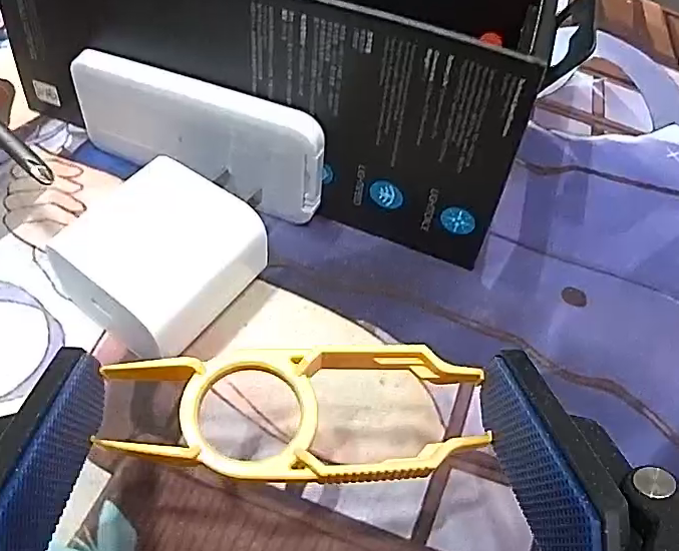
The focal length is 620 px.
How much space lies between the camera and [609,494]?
0.238 feet

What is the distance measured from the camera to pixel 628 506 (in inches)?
2.81

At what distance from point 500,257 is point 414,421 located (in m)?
0.06

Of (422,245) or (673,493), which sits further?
(422,245)

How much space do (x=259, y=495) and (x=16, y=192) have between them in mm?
129

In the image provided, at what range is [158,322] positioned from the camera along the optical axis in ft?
0.45

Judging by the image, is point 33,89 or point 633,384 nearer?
point 633,384

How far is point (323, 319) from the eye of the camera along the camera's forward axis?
0.17 metres

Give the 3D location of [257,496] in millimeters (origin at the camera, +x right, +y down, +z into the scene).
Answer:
(-18, 52, 138)

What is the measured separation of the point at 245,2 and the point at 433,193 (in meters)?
0.07

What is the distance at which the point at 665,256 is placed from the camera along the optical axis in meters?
0.19

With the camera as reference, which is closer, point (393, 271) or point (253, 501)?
point (253, 501)

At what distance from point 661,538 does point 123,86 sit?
0.571 feet

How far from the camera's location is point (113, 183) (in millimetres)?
193

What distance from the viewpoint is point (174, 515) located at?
0.436 feet

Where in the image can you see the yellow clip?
(295,417)

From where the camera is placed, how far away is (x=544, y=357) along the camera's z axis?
167 mm

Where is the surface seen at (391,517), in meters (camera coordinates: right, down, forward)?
(0.013, 0.058, 0.138)
